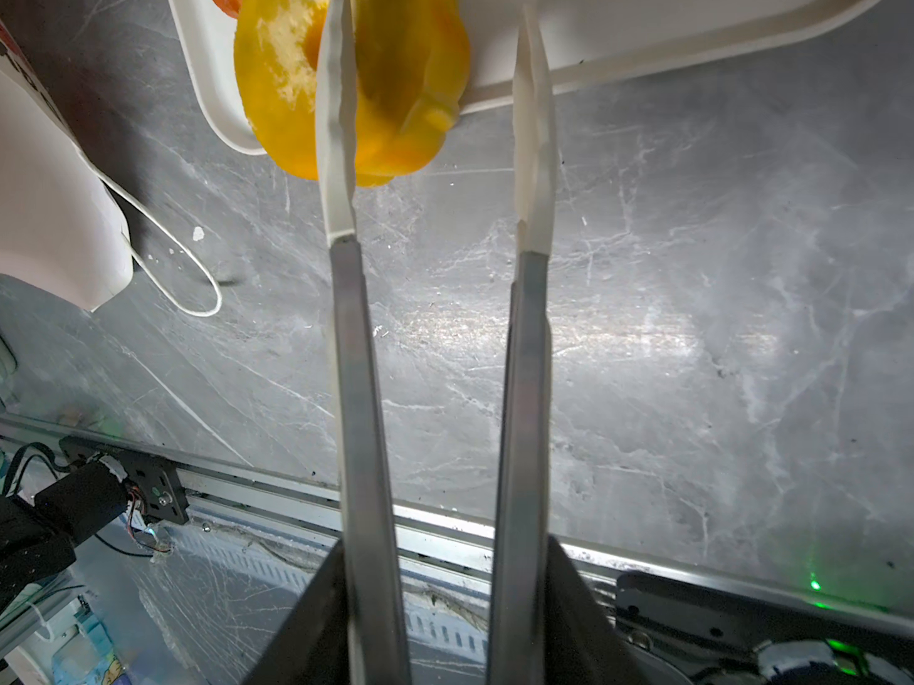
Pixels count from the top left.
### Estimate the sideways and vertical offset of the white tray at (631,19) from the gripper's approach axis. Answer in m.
Move 0.072 metres right and 0.109 metres up.

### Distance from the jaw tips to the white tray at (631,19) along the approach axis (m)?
0.126 metres ahead.

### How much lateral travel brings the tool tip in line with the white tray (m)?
That's 0.072 metres right.

